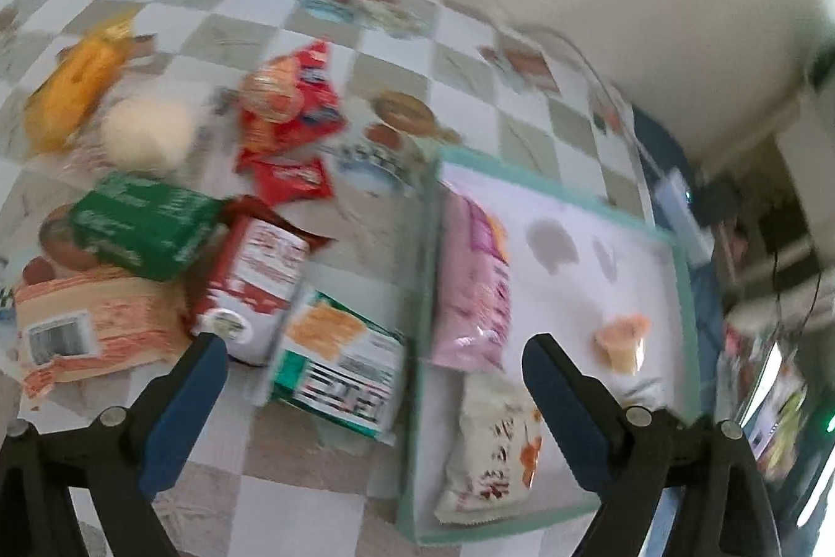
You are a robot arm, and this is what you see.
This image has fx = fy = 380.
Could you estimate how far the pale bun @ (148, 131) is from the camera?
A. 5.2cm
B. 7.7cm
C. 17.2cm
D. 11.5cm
C
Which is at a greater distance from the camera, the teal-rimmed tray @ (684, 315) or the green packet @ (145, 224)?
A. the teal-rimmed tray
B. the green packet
A
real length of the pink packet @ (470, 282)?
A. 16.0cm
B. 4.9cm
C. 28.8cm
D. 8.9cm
D
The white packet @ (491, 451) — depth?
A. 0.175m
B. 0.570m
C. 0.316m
A
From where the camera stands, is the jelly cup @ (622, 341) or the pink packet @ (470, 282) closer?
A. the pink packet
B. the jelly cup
A
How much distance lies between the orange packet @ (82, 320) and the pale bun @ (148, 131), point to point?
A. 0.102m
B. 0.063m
A
